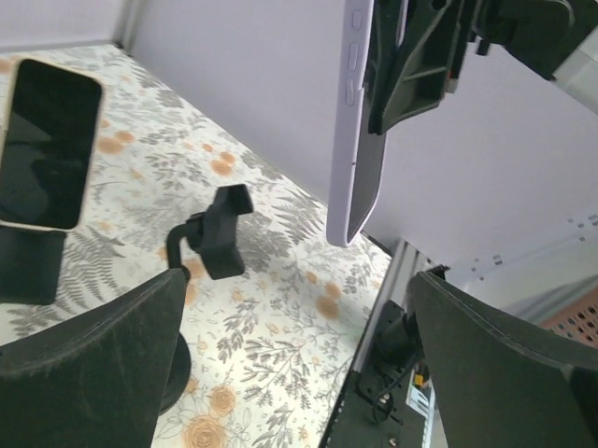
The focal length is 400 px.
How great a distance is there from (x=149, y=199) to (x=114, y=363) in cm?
50.6

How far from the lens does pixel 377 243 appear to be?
0.820 meters

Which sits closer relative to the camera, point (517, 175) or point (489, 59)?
point (489, 59)

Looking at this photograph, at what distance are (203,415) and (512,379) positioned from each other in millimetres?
382

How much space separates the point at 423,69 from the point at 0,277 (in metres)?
0.417

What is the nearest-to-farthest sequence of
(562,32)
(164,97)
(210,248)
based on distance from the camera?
(210,248) → (562,32) → (164,97)

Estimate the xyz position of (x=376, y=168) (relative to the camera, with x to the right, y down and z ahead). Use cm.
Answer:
(4.6, -3.3, 23.7)

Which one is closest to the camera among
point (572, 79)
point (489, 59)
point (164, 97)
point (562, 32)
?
point (562, 32)

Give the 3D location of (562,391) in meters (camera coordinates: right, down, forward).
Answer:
(0.042, 0.027, 0.063)

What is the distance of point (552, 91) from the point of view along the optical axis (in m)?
0.638

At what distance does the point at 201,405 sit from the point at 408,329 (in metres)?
0.278

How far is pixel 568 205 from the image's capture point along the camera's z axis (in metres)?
0.703

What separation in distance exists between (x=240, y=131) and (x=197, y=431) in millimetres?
590

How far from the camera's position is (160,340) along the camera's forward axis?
0.124 metres

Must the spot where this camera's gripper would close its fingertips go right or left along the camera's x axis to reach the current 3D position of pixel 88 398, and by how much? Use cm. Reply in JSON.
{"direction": "left", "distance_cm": 4.5}

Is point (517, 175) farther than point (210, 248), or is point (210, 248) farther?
point (517, 175)

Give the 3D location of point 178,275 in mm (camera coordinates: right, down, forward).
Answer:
(-42, 18, 142)

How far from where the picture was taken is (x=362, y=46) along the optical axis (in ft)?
0.545

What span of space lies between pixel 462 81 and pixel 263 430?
61.8 centimetres

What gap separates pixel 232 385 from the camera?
1.420 feet

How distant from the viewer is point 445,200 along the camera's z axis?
0.782m

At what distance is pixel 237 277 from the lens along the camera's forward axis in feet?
1.796

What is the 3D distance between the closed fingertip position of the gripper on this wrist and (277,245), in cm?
48.6

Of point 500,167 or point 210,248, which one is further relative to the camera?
point 500,167

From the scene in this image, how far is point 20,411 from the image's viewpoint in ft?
0.209

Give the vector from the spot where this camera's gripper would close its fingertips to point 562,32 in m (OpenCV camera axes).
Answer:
(0.194, -0.162, 0.143)

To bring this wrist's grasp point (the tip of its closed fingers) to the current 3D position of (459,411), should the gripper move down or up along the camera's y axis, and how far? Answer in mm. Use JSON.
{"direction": "down", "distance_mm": 29}
